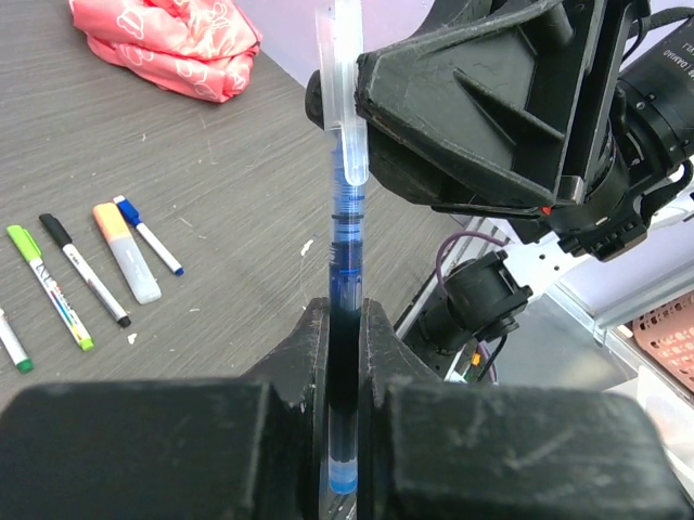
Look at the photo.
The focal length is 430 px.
**what is distance of the surface at (588, 73) to the camera
Tell me briefly.**
Estimated at 15.2 cm.

**Estimate how far from the lens the surface at (100, 205) is. Tell me briefly.**
I'd estimate 43.4 cm.

**Please report the distance between the lens and the surface at (43, 314). Tell me briefly.**
Somewhere near 37.0 cm.

